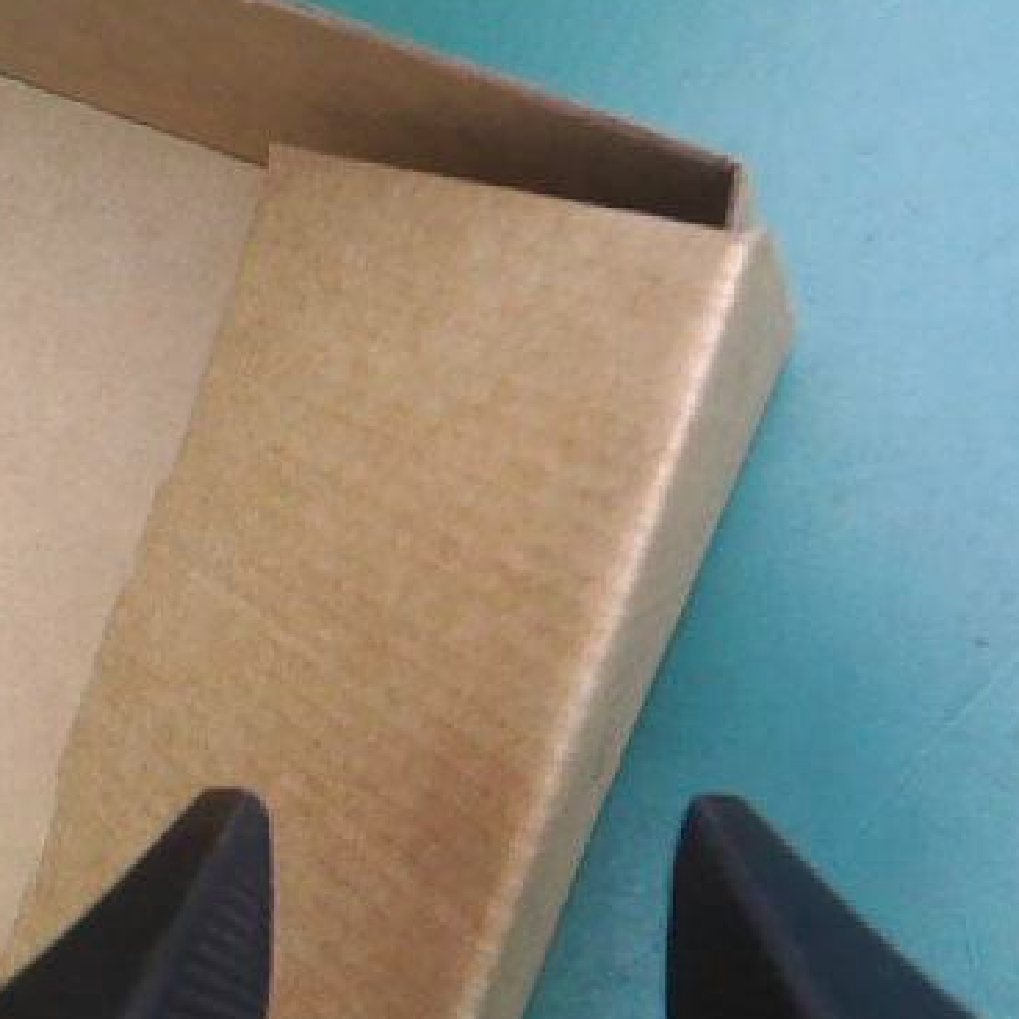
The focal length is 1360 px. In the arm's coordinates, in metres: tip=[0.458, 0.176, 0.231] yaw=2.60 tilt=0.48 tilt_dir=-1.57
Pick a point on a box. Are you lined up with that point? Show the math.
Box: pixel (134, 386)
Spot straight below the gripper: (651, 735)
Gap right in the image ~ -0.108 m
Gap up in the image ~ 0.068 m
Image right, in the arm's axes = (cos(yaw), sin(yaw)) = (cos(2.60), sin(2.60)) = (-0.857, 0.516)
Image up, in the arm's axes = (-sin(yaw), cos(yaw)) = (-0.516, -0.857)
Move = gap right * image right + gap up * image up = -0.108 * (-0.857, 0.516) + 0.068 * (-0.516, -0.857) = (0.057, -0.114) m
Goal = tip + move = (0.458, 0.176) + (0.057, -0.114) = (0.515, 0.062) m
Distance to move = sqrt(0.057**2 + (-0.114)**2) = 0.127 m
Lined up (within 0.02 m)? 0.127 >= 0.02, so no
